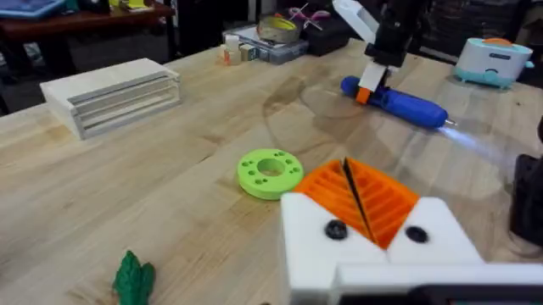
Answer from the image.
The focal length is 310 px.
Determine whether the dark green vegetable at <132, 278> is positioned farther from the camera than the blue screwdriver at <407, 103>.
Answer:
no
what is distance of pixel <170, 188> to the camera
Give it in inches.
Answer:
about 15.5 in
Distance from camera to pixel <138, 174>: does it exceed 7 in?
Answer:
yes
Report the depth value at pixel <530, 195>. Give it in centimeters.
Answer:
about 39.7 cm
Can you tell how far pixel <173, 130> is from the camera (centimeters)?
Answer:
about 49.8 cm
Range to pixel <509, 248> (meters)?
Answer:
about 0.358 m
